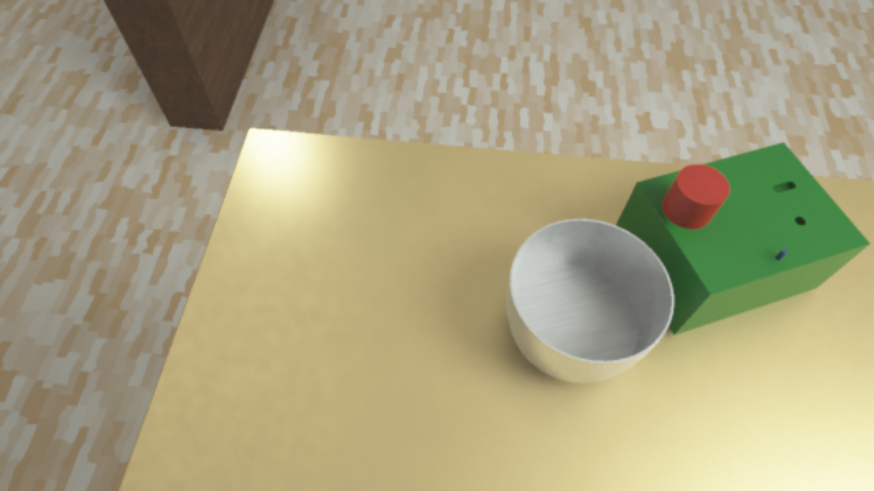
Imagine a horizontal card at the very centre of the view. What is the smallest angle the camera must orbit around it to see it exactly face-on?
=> 32 degrees
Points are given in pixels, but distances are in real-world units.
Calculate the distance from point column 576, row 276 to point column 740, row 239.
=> 5 inches
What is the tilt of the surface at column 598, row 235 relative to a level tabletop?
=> 88 degrees
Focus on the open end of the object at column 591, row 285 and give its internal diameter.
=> 5 inches
